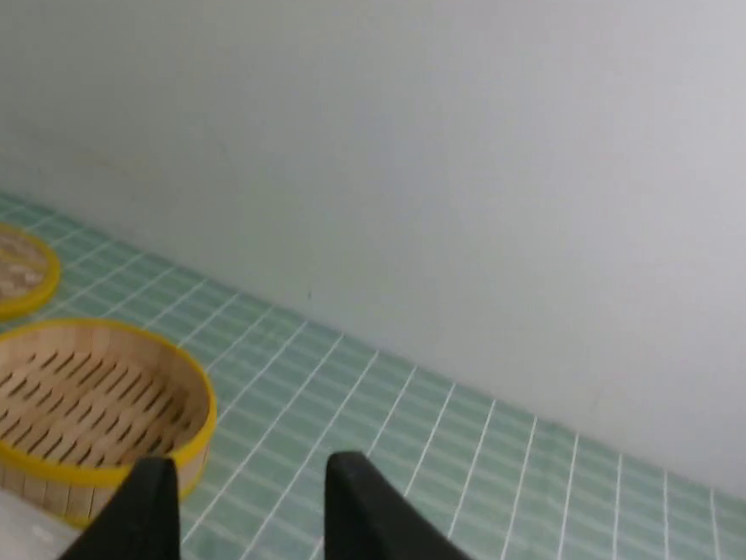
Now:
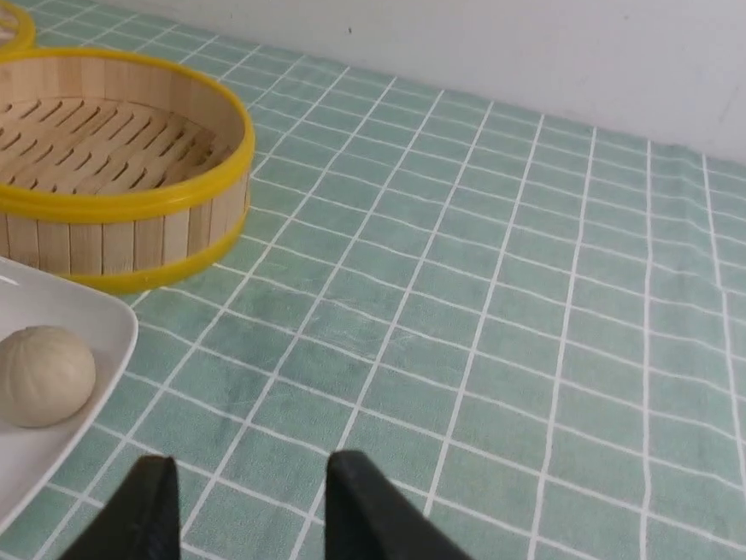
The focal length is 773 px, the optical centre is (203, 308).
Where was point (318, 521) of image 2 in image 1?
out of view
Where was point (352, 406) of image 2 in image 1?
out of view
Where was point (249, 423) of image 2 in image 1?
out of view
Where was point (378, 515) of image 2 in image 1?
on the gripper
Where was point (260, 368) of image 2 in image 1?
out of view
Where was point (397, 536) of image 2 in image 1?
on the gripper
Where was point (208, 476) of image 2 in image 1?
out of view
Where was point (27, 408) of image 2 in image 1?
out of view
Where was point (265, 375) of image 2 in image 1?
out of view
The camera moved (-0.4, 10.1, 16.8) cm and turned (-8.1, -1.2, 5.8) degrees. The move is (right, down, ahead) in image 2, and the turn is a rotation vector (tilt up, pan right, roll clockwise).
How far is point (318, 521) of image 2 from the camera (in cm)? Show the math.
In image 1: out of view, so can't triangulate
Estimated depth ≈ 33.2 cm
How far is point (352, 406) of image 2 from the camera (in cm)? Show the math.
In image 1: out of view, so can't triangulate
Estimated depth ≈ 38.7 cm
